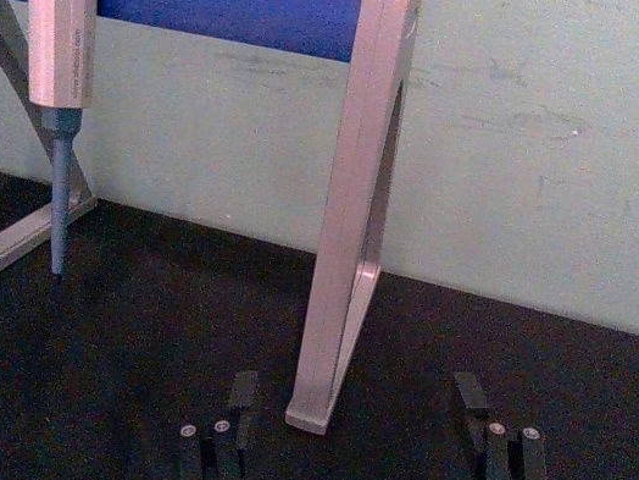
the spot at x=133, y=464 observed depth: 269 millimeters
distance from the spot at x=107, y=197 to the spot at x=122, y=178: 31 millimeters
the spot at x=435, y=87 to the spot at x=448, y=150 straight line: 49 millimeters
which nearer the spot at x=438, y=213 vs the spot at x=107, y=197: the spot at x=438, y=213
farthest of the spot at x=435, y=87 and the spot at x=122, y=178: the spot at x=122, y=178
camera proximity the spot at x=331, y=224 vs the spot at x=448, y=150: the spot at x=331, y=224
